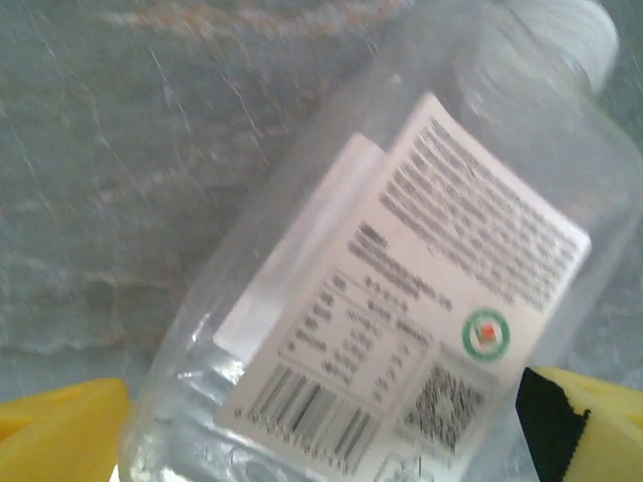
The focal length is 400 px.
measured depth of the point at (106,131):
11.9 cm
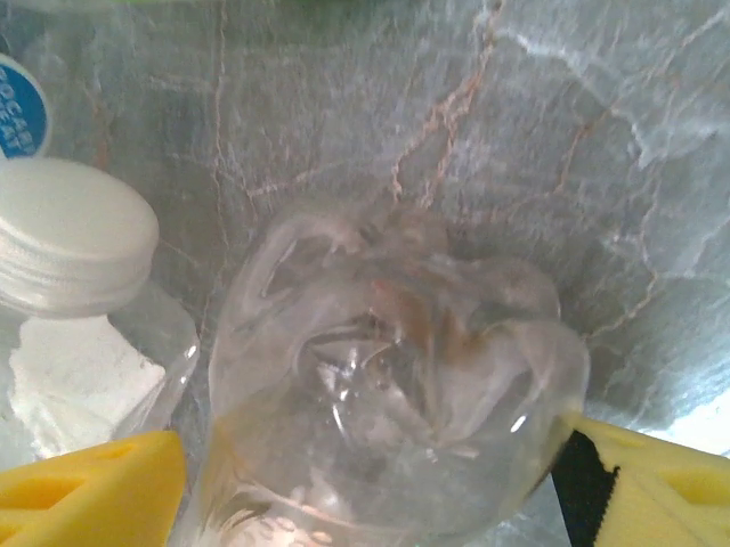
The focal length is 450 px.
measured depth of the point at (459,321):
10.6 cm
